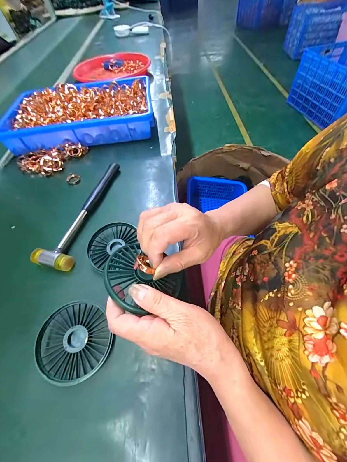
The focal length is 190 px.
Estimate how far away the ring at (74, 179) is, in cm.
41.5
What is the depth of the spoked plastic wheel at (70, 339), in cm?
24.3
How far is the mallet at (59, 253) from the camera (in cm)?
35.6
